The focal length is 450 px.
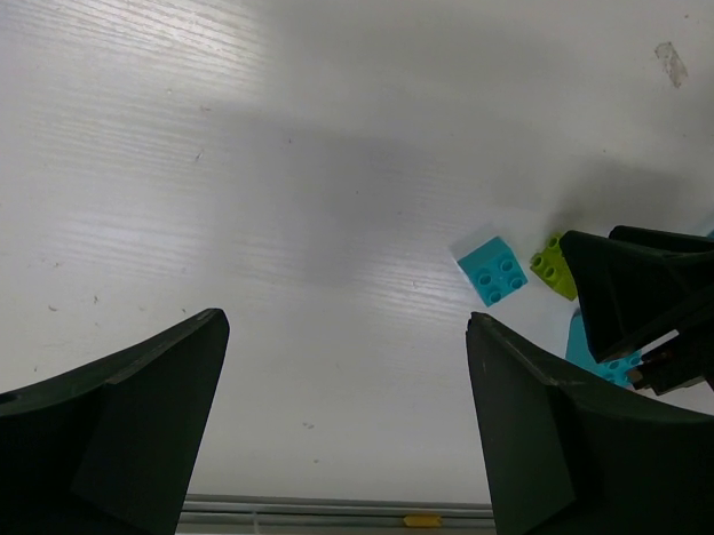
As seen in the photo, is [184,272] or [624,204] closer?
[184,272]

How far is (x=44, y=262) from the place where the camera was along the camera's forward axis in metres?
0.256

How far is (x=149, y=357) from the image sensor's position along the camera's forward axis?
0.333 feet

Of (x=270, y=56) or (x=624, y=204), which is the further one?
(x=624, y=204)

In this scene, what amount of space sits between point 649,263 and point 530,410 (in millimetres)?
166

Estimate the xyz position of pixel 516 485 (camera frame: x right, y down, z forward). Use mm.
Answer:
(35, 48, 97)

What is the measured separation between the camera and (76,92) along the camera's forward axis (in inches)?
8.70

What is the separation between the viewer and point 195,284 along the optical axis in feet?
0.905

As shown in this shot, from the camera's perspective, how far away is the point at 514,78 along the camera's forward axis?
0.820 feet

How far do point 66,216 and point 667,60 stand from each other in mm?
353

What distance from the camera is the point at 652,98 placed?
0.877ft

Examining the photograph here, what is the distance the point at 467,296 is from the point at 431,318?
29mm

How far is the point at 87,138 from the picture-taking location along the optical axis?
231 mm

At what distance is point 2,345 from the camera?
274mm

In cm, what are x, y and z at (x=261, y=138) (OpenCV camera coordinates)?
(-5.2, -7.0, 24.4)

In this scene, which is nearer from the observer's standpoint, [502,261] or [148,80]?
[148,80]

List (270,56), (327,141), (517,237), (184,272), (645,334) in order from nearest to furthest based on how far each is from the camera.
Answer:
(645,334)
(270,56)
(327,141)
(184,272)
(517,237)

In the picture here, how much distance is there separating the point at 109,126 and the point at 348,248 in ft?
0.478

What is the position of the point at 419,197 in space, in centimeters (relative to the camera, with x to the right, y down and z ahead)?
(3.8, -4.3, 27.3)

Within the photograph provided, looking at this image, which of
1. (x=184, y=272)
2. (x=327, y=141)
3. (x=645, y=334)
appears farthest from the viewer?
(x=184, y=272)

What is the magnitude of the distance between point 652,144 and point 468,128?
124 mm

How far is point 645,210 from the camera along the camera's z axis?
302mm
